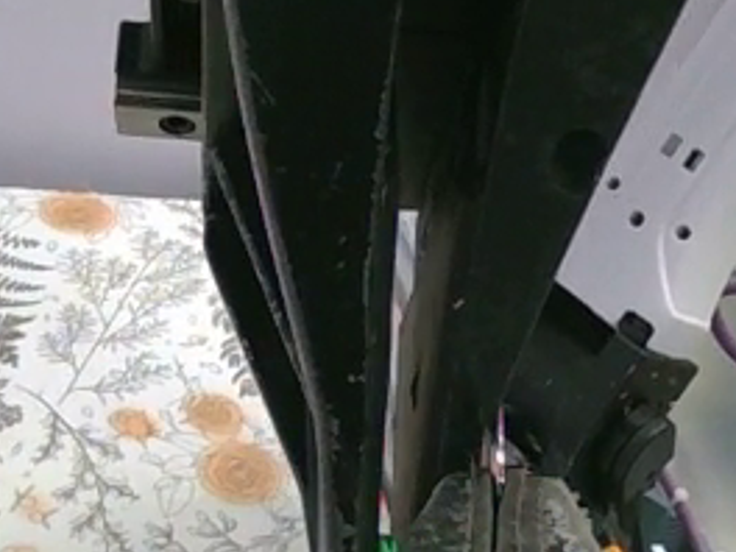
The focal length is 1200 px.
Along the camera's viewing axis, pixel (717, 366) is 714 mm out.
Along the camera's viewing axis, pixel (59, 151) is 732 mm out.
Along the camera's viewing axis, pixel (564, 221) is 154 mm out.
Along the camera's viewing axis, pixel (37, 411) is 565 mm out.
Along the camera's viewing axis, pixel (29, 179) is 741 mm out.
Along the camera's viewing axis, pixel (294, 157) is 146 mm out.
